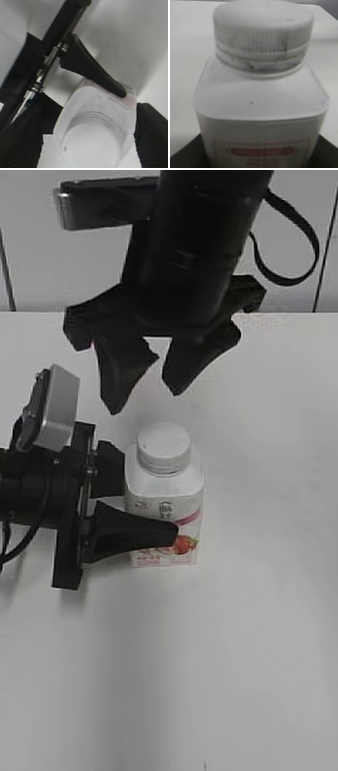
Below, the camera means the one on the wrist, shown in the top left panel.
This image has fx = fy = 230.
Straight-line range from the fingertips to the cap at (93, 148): 3 centimeters.
